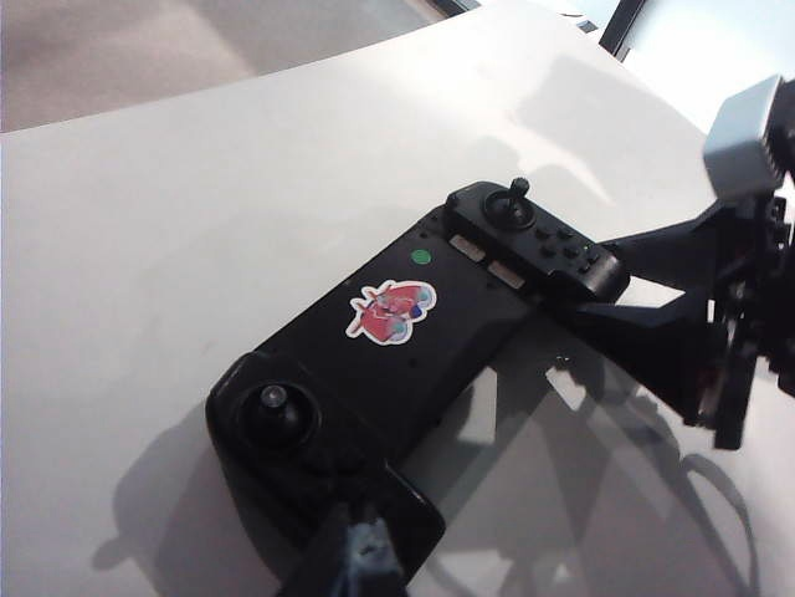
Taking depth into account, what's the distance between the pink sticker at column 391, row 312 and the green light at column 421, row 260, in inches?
Straight line: 1.5 in.

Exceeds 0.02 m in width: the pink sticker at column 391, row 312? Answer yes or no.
Yes.

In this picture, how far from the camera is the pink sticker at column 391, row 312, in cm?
It's roughly 27.1 cm from the lens.

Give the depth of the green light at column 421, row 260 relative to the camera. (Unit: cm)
Maybe 29.4 cm.

